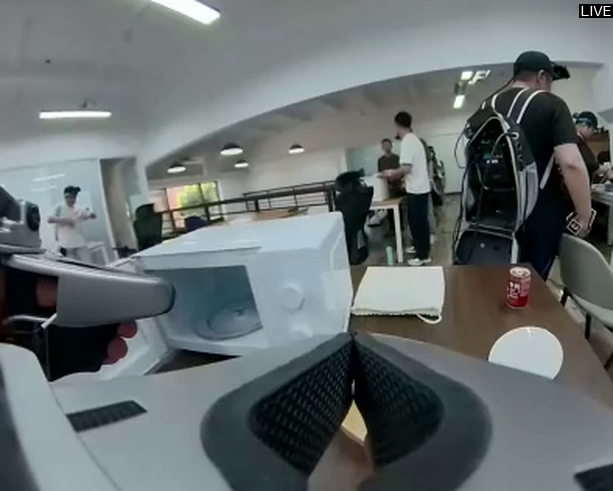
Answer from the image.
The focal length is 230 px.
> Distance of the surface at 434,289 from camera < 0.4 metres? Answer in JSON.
{"estimate": false}
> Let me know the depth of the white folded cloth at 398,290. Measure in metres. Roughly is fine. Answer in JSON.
{"estimate_m": 0.6}
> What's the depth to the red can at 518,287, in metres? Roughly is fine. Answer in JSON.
{"estimate_m": 0.4}
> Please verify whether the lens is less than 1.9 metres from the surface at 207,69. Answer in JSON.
{"estimate": false}
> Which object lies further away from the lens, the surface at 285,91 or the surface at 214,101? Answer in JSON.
{"estimate": "surface at 214,101"}
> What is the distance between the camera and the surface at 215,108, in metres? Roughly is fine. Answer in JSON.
{"estimate_m": 3.0}
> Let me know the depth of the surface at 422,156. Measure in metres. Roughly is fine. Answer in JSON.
{"estimate_m": 2.2}
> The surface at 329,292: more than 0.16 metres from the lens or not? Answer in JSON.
{"estimate": true}
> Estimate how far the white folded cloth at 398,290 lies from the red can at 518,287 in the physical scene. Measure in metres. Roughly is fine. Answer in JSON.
{"estimate_m": 0.3}
